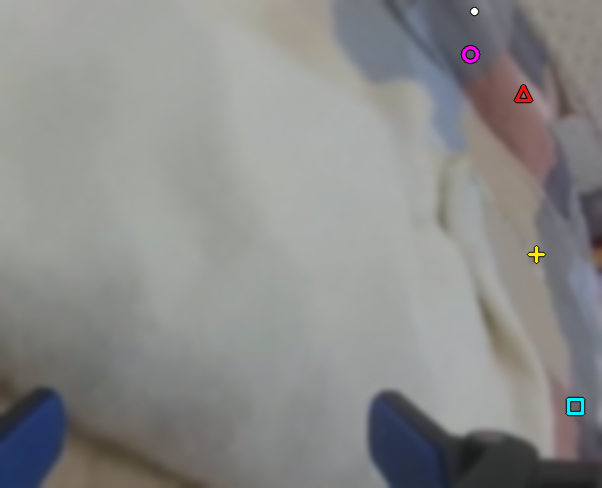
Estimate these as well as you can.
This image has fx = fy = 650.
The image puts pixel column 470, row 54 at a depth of 94.4 cm.
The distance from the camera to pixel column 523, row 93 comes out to 101.8 cm.
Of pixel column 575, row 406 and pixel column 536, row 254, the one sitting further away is pixel column 536, row 254.
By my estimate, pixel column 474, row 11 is 93.2 cm from the camera.
